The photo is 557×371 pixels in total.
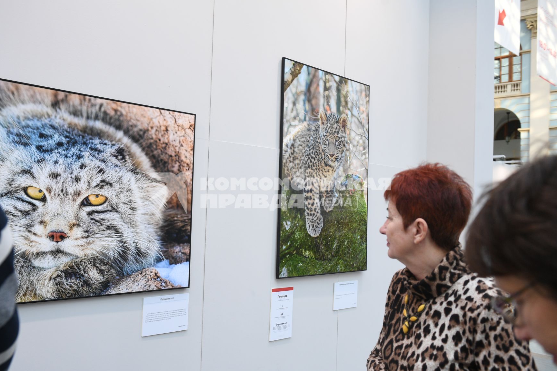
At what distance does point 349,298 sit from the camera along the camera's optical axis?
3762mm

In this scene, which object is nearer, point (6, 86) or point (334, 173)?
point (6, 86)

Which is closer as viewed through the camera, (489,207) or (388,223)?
(489,207)

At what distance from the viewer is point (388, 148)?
14.0ft

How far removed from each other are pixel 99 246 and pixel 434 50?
163 inches

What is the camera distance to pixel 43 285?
83.8 inches

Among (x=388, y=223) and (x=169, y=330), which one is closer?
(x=388, y=223)

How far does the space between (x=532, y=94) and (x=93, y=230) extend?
899 inches

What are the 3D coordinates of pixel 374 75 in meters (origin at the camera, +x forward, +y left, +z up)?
(4.16, -0.92, 1.06)

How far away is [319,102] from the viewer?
3.54 metres

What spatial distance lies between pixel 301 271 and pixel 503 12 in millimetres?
3748

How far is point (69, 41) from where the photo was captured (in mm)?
2286

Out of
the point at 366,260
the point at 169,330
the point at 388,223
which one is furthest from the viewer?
the point at 366,260

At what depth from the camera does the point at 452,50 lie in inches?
185

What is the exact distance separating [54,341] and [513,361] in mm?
2096

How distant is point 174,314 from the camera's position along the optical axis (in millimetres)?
2621

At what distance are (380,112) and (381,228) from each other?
240 centimetres

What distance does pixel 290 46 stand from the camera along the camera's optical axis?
11.1 feet

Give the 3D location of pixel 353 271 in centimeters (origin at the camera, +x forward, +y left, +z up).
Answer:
(378, -66, -76)

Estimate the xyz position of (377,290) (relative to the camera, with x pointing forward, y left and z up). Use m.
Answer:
(4.08, -0.94, -1.00)

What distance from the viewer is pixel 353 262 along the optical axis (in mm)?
3776

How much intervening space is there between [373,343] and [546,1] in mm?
5533

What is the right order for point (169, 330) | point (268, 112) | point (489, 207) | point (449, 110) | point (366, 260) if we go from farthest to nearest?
1. point (449, 110)
2. point (366, 260)
3. point (268, 112)
4. point (169, 330)
5. point (489, 207)
